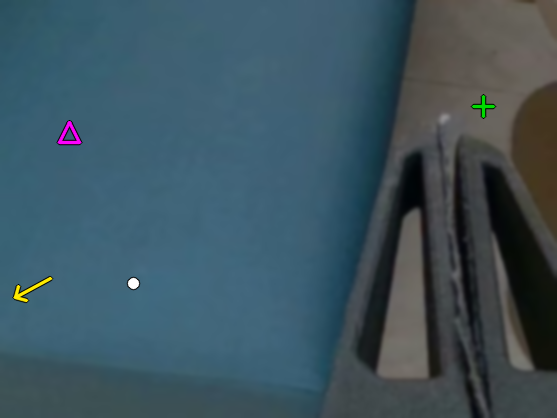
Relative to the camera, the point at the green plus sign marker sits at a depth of 139.3cm.
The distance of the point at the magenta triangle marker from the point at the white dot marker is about 18.3cm.
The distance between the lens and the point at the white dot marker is 59.7cm.
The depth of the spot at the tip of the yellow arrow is 59.4cm.
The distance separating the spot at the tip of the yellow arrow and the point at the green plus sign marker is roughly 102.2cm.
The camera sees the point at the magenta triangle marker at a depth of 70.5cm.
